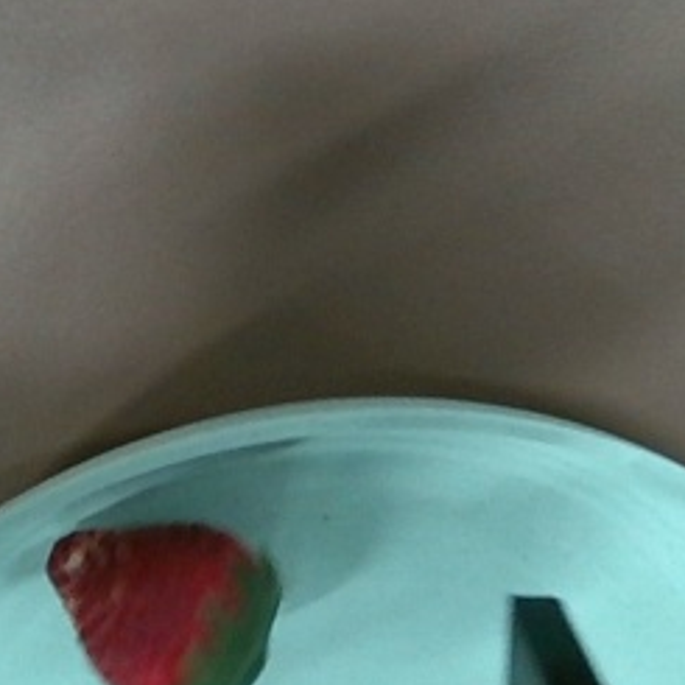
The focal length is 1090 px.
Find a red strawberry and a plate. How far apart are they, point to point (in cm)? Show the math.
Red strawberry: at (166, 599), depth ≈ 16.8 cm
Plate: at (404, 513), depth ≈ 18.1 cm
Offset across the image ≈ 4.0 cm
Depth offset = 18.1 - 16.8 = 1.3 cm
Distance = √(offset across the image² + depth offset²) = √(4.0² + 1.3²) = 4.2 cm
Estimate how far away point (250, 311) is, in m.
0.173
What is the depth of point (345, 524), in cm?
18.1
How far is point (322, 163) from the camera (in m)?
0.166
